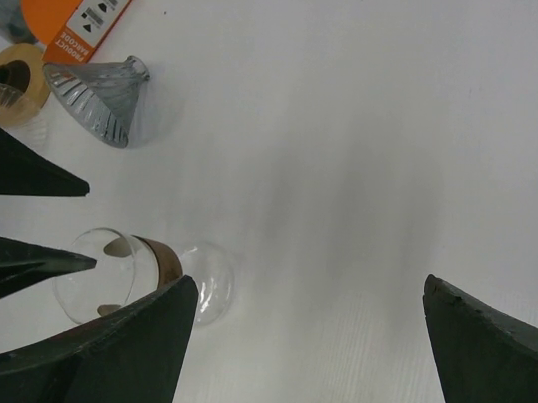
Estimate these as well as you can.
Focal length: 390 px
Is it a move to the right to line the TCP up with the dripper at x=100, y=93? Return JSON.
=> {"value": false}
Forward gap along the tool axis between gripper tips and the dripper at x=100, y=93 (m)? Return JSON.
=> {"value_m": 0.327}
